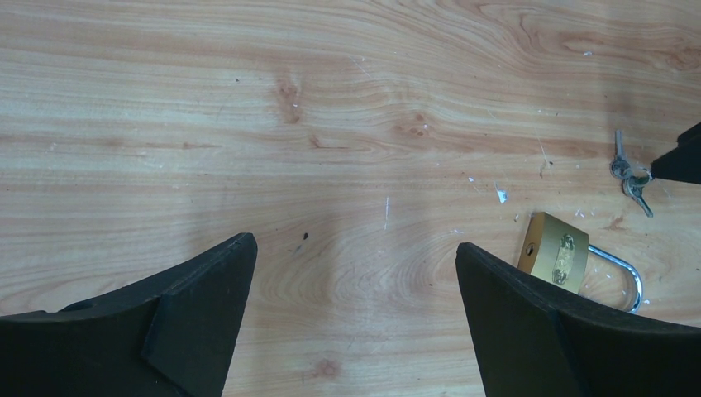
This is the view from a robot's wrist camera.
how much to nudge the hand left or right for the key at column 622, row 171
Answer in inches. right: 8.9
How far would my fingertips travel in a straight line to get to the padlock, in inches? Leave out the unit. 7.1
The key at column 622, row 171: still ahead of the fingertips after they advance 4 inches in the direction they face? Yes.
